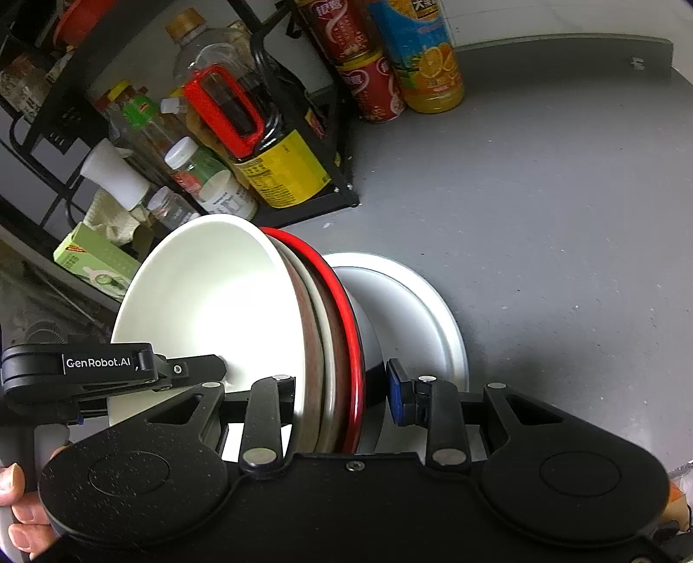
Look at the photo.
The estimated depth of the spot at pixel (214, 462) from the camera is 5.1cm.
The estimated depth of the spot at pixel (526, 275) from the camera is 22.9cm.
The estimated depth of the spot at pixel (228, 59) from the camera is 21.1cm.
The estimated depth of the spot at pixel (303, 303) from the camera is 10.6cm.
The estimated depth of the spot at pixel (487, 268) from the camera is 24.6cm.
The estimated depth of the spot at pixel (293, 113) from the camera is 23.2cm.
